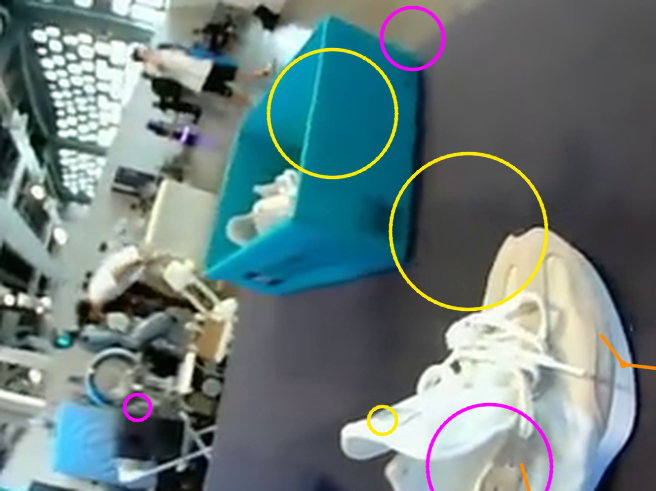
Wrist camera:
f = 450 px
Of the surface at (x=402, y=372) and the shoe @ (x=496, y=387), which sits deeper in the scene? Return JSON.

{"result": "surface at (x=402, y=372)"}

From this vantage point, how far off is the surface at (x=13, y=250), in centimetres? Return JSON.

{"result_cm": 622.9}

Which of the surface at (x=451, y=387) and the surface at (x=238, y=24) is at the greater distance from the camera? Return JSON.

{"result": "surface at (x=238, y=24)"}

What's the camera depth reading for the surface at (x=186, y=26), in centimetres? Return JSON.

{"result_cm": 603.6}

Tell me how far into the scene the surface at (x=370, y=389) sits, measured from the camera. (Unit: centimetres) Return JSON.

{"result_cm": 47.6}

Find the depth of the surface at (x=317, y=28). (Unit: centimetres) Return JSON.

{"result_cm": 54.5}

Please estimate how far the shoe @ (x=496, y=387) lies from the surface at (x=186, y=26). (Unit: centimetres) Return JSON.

{"result_cm": 708.3}

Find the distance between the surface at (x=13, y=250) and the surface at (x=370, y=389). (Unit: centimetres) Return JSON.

{"result_cm": 777.8}

